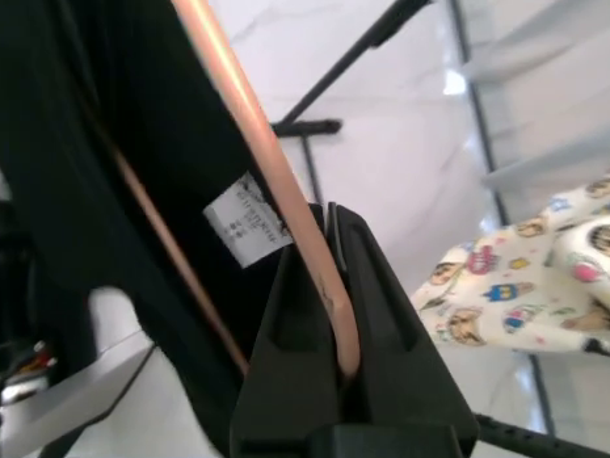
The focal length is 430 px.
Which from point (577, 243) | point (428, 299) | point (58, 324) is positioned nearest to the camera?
point (577, 243)

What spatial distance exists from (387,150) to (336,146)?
18.0cm

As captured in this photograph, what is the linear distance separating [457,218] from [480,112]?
39.7cm

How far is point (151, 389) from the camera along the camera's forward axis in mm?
937

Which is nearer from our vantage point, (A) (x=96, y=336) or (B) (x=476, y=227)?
(A) (x=96, y=336)

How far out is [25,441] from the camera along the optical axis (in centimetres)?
63.8

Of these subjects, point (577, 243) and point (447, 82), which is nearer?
point (577, 243)

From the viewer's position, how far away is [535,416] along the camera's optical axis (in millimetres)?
1382

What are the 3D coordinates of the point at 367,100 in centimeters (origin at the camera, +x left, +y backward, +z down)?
(-19.1, -131.6, -39.6)

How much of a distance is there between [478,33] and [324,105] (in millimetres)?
650

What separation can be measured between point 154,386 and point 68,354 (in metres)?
0.291

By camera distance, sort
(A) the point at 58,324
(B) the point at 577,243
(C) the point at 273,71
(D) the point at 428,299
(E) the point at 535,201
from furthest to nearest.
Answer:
(E) the point at 535,201 > (C) the point at 273,71 > (A) the point at 58,324 > (D) the point at 428,299 > (B) the point at 577,243

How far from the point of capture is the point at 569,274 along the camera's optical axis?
19.30 inches

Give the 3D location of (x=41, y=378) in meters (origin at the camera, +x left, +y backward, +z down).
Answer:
(0.464, -0.720, 0.263)

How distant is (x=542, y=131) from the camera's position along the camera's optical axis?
1.322m

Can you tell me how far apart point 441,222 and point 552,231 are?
0.787 m

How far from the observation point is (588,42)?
1177 mm

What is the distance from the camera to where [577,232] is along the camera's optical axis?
466 mm

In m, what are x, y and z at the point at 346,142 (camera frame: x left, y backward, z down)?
(-0.121, -1.258, -0.255)

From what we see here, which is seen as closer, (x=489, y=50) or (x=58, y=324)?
(x=58, y=324)

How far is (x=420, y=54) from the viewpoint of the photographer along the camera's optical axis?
1.442 m

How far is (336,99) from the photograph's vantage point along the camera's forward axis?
49.84 inches

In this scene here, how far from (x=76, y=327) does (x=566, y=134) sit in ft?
4.448
